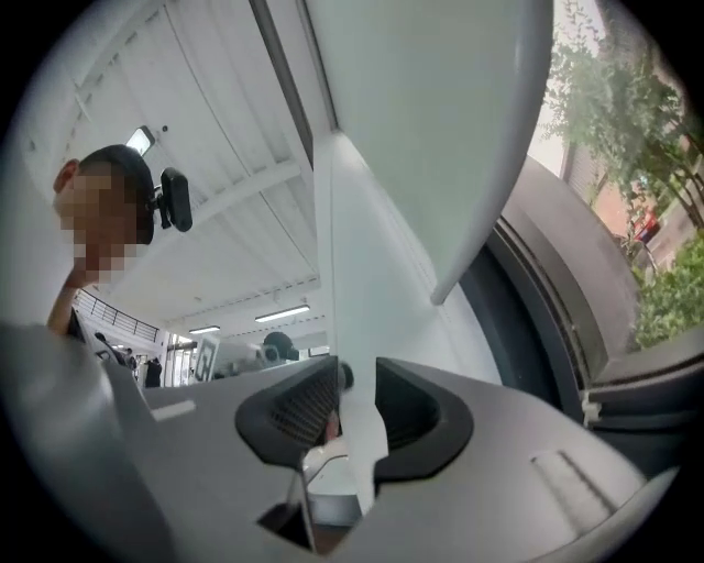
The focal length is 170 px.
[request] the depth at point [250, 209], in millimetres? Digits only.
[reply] 1552
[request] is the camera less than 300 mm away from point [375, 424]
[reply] yes
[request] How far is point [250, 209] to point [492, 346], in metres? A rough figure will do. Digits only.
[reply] 2.09
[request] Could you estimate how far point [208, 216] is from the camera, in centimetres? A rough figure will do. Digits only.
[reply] 133
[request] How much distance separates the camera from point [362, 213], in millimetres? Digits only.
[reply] 372
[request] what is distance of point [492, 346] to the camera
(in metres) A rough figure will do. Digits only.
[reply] 0.19
